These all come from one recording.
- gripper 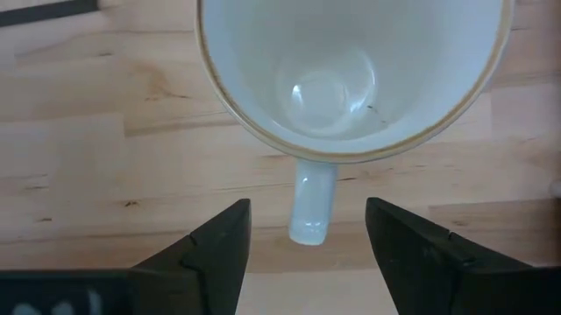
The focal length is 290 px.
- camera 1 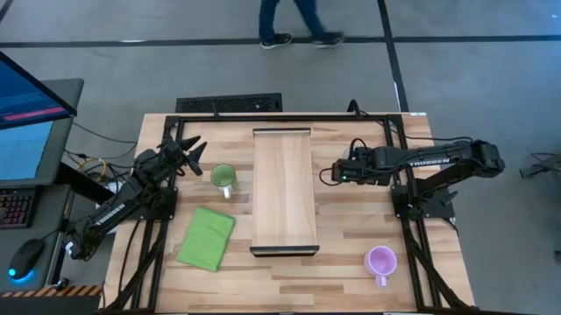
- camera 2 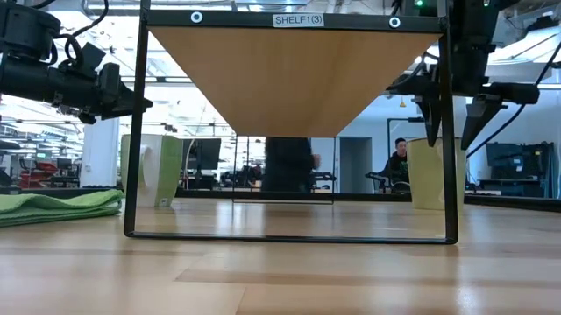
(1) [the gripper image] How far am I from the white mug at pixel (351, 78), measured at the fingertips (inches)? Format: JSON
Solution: {"value_in": 4.8}
